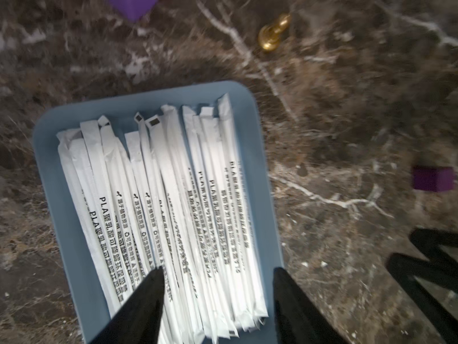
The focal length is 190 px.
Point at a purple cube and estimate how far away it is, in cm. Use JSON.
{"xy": [432, 178], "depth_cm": 25.4}
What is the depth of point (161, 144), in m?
0.19
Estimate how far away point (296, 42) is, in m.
0.23
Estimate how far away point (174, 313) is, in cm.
20.3
